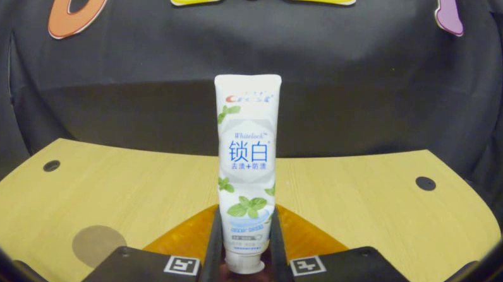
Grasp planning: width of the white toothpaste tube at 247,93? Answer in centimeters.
approx. 3.1 cm
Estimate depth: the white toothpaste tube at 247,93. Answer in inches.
approx. 4.2 in
